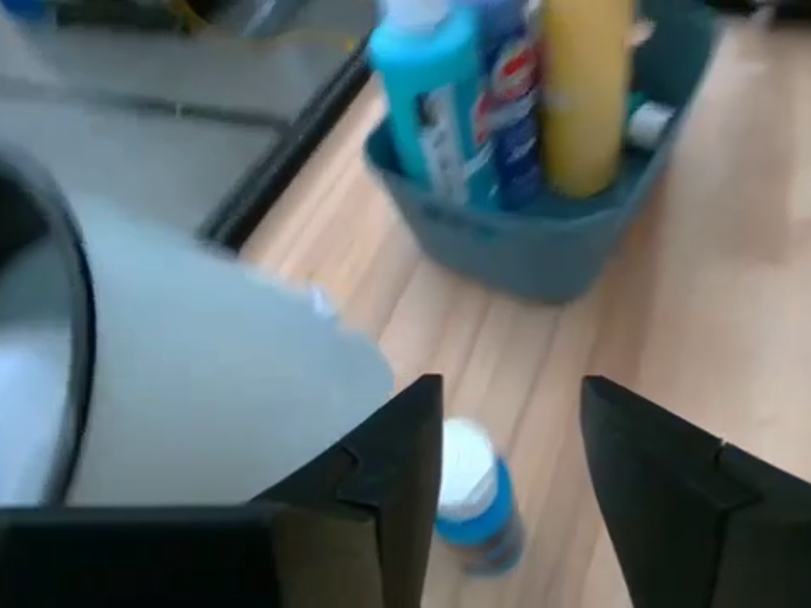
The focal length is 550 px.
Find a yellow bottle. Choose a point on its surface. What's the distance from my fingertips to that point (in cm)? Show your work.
Where the fingertips would meet: at (516, 404), depth ~ 11.0 cm
Yellow bottle: at (590, 44), depth ~ 27.5 cm
Forward = object depth - fingertip depth = 27.5 - 11.0 = 16.5 cm
Right of the fingertips ~ 5.3 cm
Down from the fingertips ~ -15.3 cm
Total distance = sqrt(forward**2 + right**2 + down**2) = sqrt(16.5**2 + 5.3**2 + (-15.3)**2) = 23.1 cm
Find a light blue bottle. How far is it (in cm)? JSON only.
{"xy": [424, 41], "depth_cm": 23.5}
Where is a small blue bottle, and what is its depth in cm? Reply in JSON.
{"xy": [478, 522], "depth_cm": 18.0}
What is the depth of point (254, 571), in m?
0.04
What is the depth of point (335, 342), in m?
0.17
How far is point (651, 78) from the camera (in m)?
0.36
